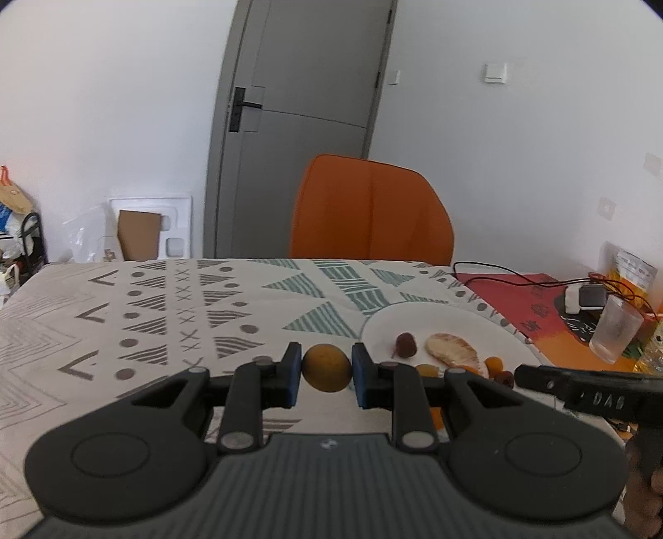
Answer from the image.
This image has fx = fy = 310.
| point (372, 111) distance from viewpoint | 1577 mm |
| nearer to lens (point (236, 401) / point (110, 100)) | point (236, 401) |
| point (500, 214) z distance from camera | 929 mm |
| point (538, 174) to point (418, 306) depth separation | 423 mm |
